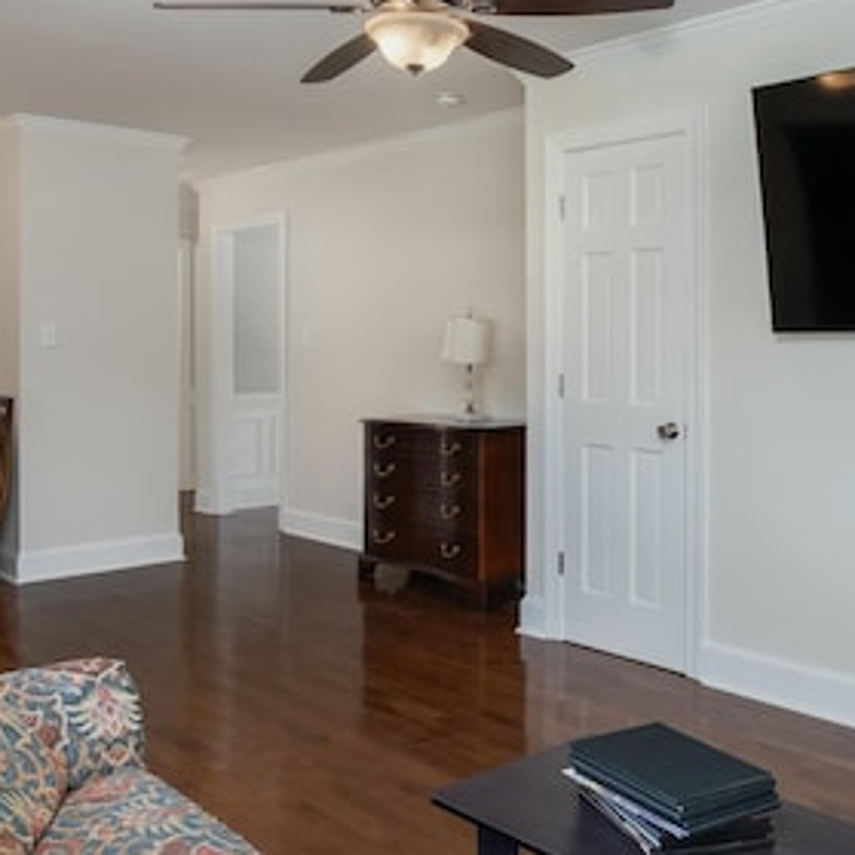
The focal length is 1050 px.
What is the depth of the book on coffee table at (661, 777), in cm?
178.1
